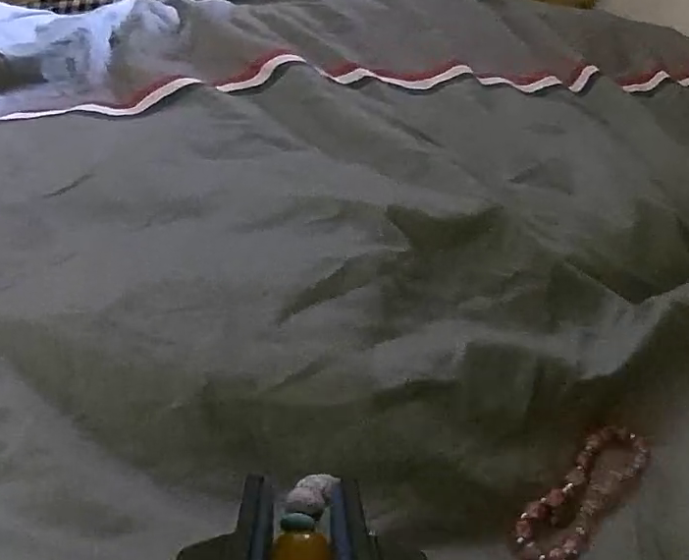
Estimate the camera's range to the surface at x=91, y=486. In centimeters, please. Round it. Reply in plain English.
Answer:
Roughly 18 centimeters from the viewpoint.
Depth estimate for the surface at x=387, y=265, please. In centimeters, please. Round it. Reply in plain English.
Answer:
26 centimeters from the camera.
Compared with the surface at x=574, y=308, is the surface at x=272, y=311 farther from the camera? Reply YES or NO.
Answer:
NO
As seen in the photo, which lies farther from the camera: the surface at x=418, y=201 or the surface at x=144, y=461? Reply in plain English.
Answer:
The surface at x=418, y=201.
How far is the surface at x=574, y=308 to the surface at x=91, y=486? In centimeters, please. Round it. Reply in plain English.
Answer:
Estimated: 22 centimeters.
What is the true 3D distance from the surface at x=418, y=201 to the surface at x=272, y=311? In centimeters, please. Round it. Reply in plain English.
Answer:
Around 10 centimeters.
